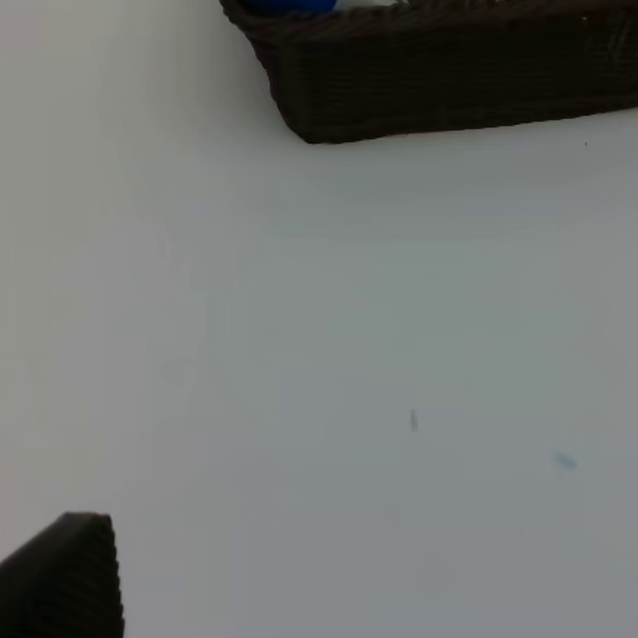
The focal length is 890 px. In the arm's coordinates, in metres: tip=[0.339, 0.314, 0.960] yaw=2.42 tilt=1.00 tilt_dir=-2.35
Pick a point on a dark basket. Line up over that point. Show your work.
Dark basket: pixel (474, 74)
Spot straight below the gripper: below the picture
Offset right in the picture ≈ 0.072 m
Offset up in the picture ≈ 0.356 m
Picture right, in the arm's axes = (cos(yaw), sin(yaw)) = (cos(2.42), sin(2.42)) = (-0.751, 0.661)
Picture up, in the arm's axes = (-sin(yaw), cos(yaw)) = (-0.661, -0.751)
Move = offset right × picture right + offset up × picture up = 0.072 × (-0.751, 0.661) + 0.356 × (-0.661, -0.751) = (-0.289, -0.220) m
Target = tip + move = (0.339, 0.314) + (-0.289, -0.220) = (0.050, 0.094) m
Distance to move = √((-0.289)² + (-0.220)²) = 0.363 m
Already lined up (within 0.02 m)? 0.363 ≥ 0.02, so no
